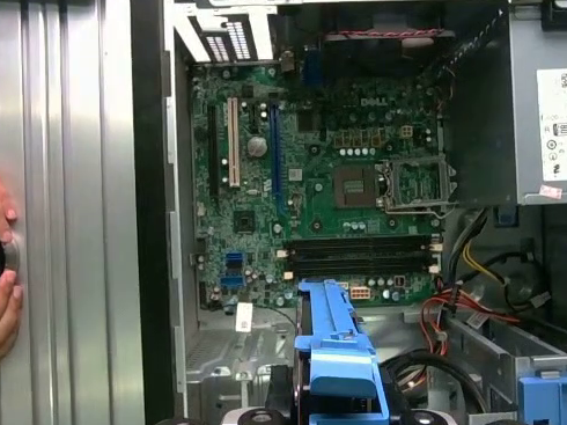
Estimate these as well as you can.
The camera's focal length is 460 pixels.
Input: Between pixel 233,23 and pixel 111,303, what's the distance? I need it in meters.
Output: 0.303 m
Input: So how far is pixel 551,112 from pixel 469,272? I need it in meters.
Output: 0.199 m
Input: How far off is pixel 63,214 from pixel 274,177? I need it in meters.
Output: 0.224 m
Input: How far is pixel 63,214 from where the picture was taken? I need it in meters.
Output: 0.480 m
